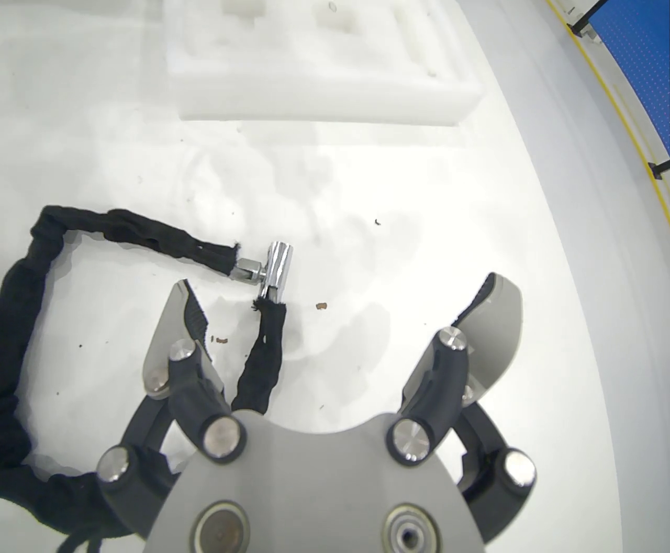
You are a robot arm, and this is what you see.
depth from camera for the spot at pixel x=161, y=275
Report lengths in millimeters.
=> In camera coordinates, the spot at pixel x=161, y=275 has a depth of 185 mm.
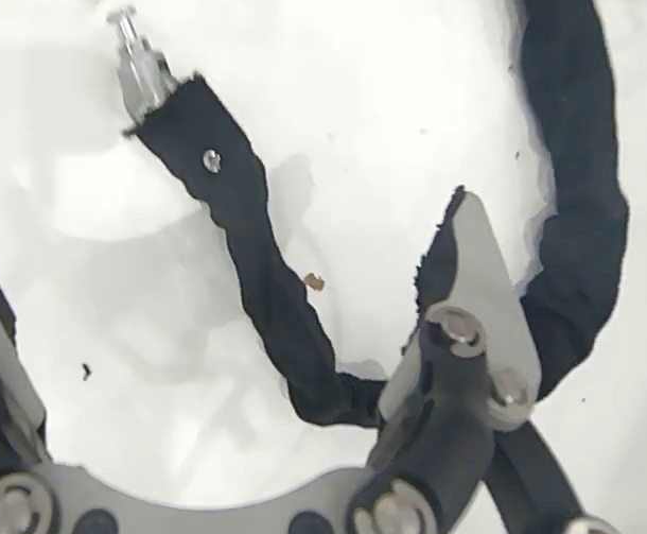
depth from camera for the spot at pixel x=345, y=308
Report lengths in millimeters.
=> In camera coordinates, the spot at pixel x=345, y=308 has a depth of 218 mm.
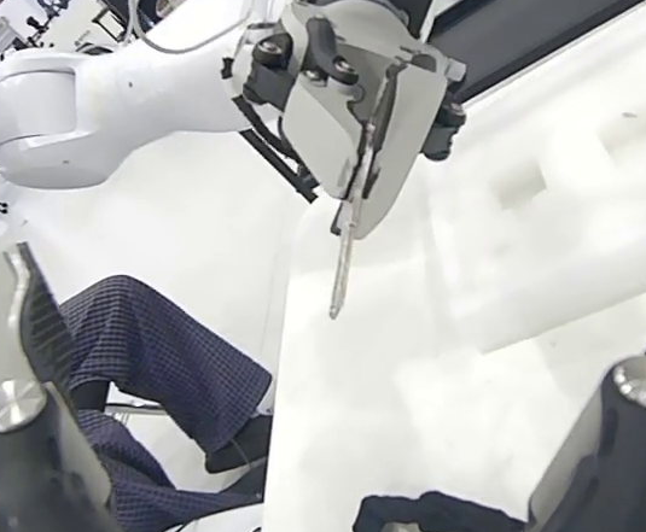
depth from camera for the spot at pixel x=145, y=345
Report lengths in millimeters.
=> In camera coordinates, the spot at pixel x=145, y=345 has a depth of 1072 mm.
